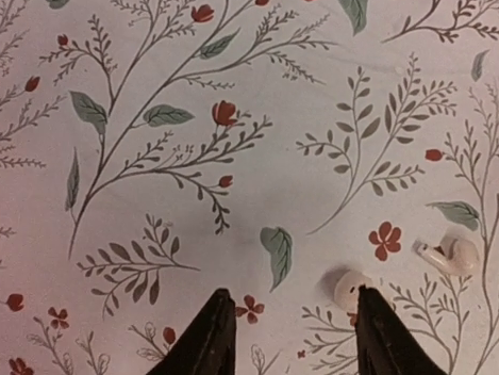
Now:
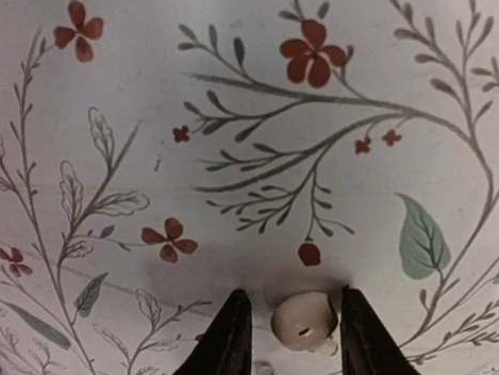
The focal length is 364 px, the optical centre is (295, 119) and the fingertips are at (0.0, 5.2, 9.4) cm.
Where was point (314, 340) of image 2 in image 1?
out of view
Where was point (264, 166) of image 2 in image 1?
[340, 364]
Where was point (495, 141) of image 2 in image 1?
[447, 333]
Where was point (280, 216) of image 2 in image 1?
out of view
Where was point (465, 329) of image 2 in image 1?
out of view
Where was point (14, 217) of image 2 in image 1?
out of view
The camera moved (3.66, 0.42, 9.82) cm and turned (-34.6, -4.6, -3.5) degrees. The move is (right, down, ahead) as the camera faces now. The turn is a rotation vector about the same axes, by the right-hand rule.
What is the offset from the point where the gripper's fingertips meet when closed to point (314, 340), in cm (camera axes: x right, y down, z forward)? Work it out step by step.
In image 1: out of view, so can't triangulate
Depth by eye ≈ 9.0 cm
Right of the camera ≈ 0.5 cm
Down from the camera ≈ 6.2 cm
Offset = (right, down, depth) - fingertips = (0.5, 6.2, 9.0) - (0.0, 5.2, 9.4) = (0.5, 1.0, -0.4) cm
Is that point where the fingertips would close? yes
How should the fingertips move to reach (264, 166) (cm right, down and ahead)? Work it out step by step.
In image 1: (340, 364)
Lens distortion: large, but it mostly cancels out here
Corrected for the turn = (340, 364) rotated by (34.6, 4.6, 3.5) degrees = (354, 119)
Parallax in x = 354 - 264 = 90 px
Pixels from centre = 354 - 295 = 59 px
Depth = (focal length · move right - pixels from centre · move ahead) / parallax = (364 · 3.66 - 59 · 9.82) / 90 = (1332.24 - 579.38) / 90 = 752.86 / 90 = 8.4 cm
Right of the camera = (x - centre x) · depth / focal length = (264 - 295) · 8.4 / 364 = -0.7 cm
Down from the camera = (y - centre y) · depth / focal length = (166 - 119) · 8.4 / 364 = 1.1 cm
Offset = (right, down, depth) - fingertips = (-0.7, 1.1, 8.4) - (0.0, 5.2, 9.4) = (-0.7, -4.1, -1.0) cm
Is that point where the fingertips would close? no
